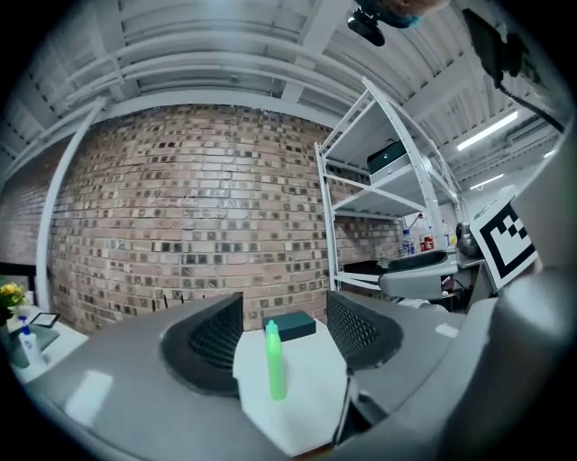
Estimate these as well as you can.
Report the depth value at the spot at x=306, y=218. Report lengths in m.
It's about 0.857 m away.
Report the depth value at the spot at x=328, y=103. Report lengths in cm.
It's 124.2 cm away.
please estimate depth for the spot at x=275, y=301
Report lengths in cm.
Roughly 68.5 cm from the viewpoint.
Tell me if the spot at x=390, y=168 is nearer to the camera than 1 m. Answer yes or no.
Yes
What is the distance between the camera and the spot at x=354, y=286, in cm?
Somewhere near 85.8 cm.
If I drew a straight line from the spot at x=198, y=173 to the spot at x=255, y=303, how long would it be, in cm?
I get 80.7 cm.
